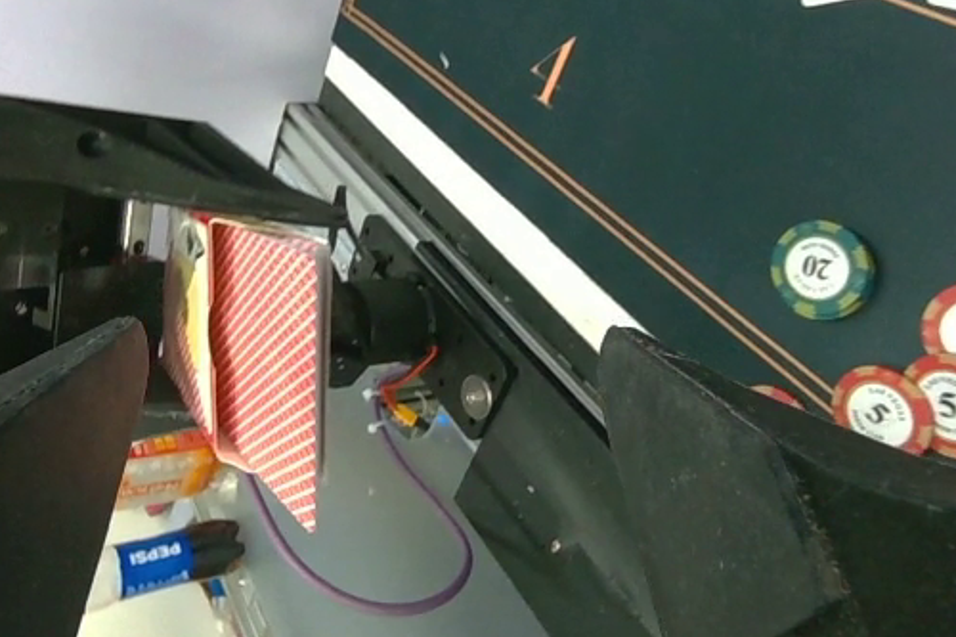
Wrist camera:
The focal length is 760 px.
Prompt: Which direction, right or left, would you tug the red chip located at (882, 406) to get it farther from the middle of the image?
Response: Right

Prompt: Which of the gripper's sides, left or right, faces away from the red chip located at (882, 406) from the wrist camera's view?
Response: Left

